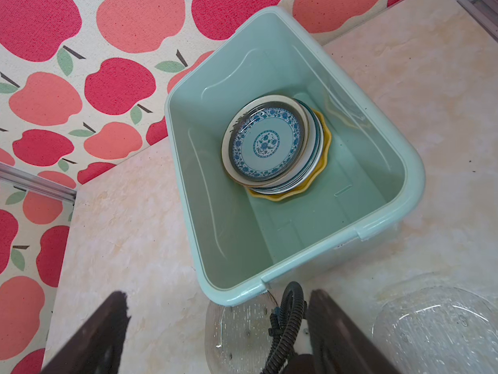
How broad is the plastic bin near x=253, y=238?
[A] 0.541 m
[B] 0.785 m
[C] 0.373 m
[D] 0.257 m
D
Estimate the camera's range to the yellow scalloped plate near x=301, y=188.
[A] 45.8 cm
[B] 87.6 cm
A
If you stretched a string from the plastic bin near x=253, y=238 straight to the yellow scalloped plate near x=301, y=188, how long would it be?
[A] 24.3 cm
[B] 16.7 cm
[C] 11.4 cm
C
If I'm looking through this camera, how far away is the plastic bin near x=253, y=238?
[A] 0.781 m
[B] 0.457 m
B
